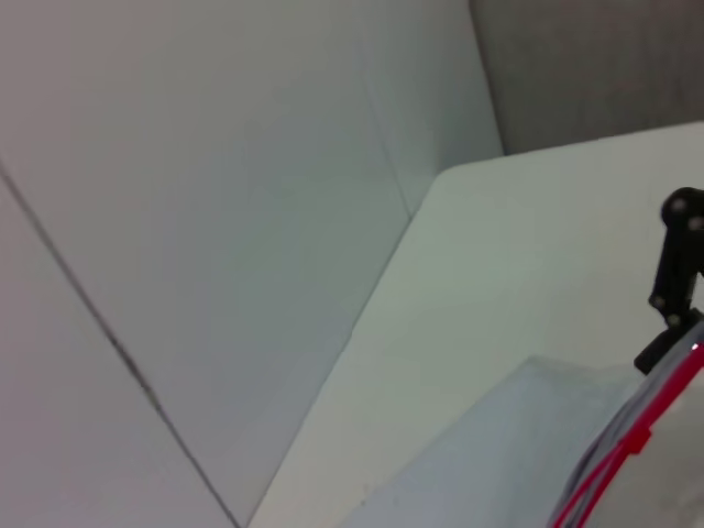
In this image, which is closer: point <640, 239> or point <171, 436>? Answer in a sentence.
Answer: That's point <171, 436>.
At what distance from the camera does point <385, 458> appear? Give it in inches. Tell me briefly.
Answer: Roughly 16.7 inches.
What's the camera depth reading for point <397, 409>? Give it in inches. Answer in a sentence.
Answer: That's 17.9 inches.
